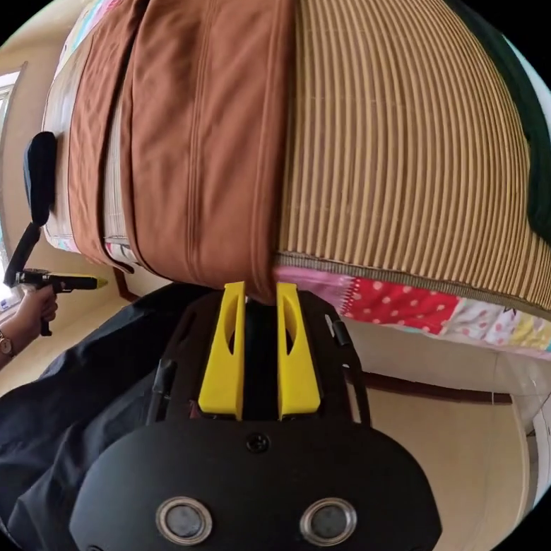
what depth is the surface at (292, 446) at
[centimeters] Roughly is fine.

4 centimeters

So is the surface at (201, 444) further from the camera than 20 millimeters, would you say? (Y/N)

Y

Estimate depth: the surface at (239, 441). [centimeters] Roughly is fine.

4 centimeters

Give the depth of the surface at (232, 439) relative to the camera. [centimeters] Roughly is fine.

4 centimeters

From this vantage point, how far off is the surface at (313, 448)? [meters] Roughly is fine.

0.04 meters

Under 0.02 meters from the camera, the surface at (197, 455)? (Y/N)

N

